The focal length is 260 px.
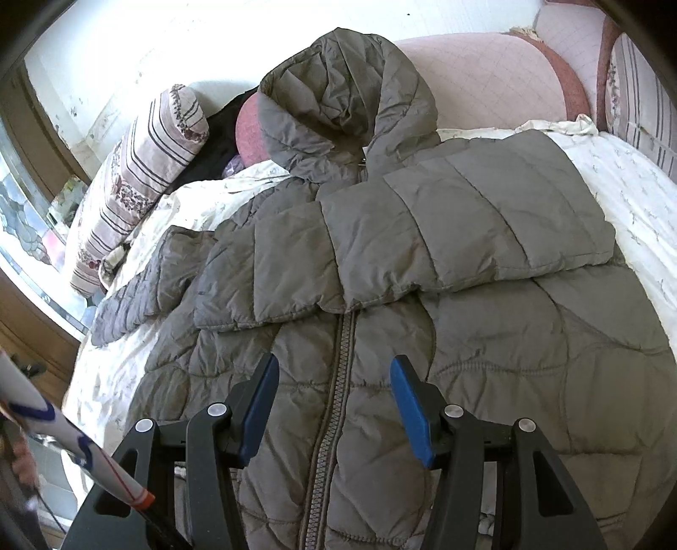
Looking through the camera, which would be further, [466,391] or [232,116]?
[232,116]

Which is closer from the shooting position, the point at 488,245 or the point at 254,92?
the point at 488,245

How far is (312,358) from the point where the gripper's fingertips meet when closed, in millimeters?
62

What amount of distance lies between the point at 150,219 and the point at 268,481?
0.70 m

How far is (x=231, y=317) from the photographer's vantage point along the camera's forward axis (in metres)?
0.21

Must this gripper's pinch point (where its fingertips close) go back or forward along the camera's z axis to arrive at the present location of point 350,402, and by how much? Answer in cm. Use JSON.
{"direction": "forward", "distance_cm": 2.8}

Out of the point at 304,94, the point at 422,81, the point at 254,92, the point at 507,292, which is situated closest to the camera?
the point at 507,292

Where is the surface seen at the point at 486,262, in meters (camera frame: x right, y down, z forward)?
(0.107, -0.020, 0.160)

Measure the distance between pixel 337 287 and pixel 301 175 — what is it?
0.27 m

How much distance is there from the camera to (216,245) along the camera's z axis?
27.3 centimetres

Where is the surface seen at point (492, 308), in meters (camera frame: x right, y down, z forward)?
(0.109, 0.012, 0.155)

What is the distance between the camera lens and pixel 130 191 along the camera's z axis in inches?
19.59

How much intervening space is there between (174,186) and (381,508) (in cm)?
78.0

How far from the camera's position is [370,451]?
0.427 ft

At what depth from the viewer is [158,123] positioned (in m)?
0.42

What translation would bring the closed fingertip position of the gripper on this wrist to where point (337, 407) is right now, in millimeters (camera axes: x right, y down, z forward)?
(1, 40, 30)

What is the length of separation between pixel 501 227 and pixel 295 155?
13.13 inches

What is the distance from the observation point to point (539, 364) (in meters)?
0.12

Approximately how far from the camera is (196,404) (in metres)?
0.19

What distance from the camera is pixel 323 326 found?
203mm

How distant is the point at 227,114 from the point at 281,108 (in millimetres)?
339

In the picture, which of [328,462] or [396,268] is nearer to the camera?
[328,462]

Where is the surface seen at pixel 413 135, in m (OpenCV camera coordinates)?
(0.113, -0.222, 0.310)

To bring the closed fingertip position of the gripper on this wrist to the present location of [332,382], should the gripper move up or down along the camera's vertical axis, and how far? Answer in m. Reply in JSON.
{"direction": "down", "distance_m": 0.027}

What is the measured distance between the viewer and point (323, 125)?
14.56 inches

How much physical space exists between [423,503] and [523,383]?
0.09m

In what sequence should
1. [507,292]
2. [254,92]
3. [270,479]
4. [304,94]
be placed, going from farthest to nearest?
[254,92], [304,94], [507,292], [270,479]
